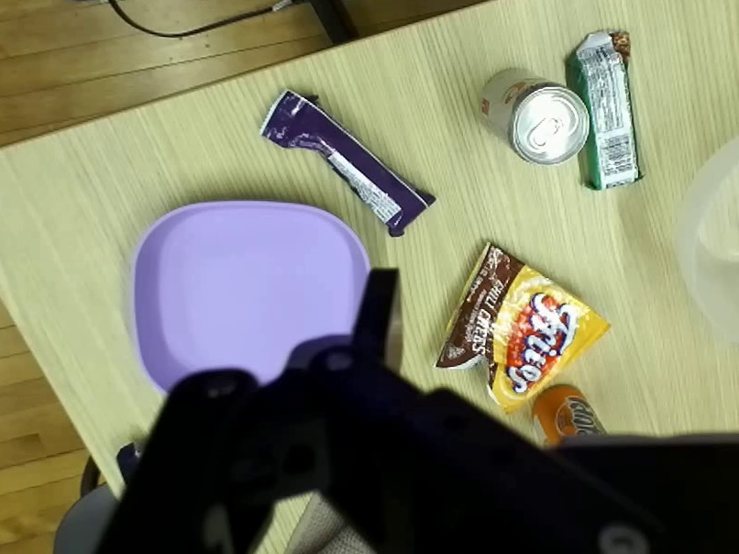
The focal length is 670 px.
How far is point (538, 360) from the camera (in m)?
0.575
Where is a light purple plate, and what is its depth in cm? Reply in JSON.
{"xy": [248, 266], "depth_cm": 55.1}
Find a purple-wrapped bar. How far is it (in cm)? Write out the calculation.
Pixel: (297, 126)
Endpoints: (272, 107), (414, 217)
Size in the image = √((414 − 272)² + (217 − 107)²) = 180 px
Actual size ≈ 13.9 cm
Distance from the camera = focal length × actual size / size in the image = 670 × 13.9 / 180 = 51.7 cm
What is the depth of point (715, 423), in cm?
68.7
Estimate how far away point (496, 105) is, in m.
0.487
